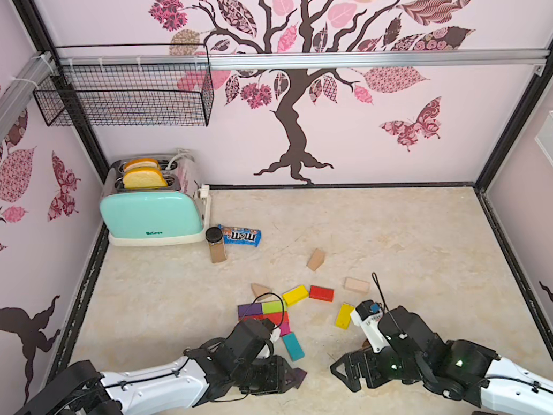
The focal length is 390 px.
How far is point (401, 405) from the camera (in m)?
0.823
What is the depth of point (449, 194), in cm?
121.3
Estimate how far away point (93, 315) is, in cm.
96.6
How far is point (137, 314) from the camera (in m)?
0.967
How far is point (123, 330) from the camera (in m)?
0.943
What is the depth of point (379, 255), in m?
1.073
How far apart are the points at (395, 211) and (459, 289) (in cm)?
29.3
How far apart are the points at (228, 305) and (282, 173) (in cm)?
47.2
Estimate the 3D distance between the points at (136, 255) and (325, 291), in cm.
52.9
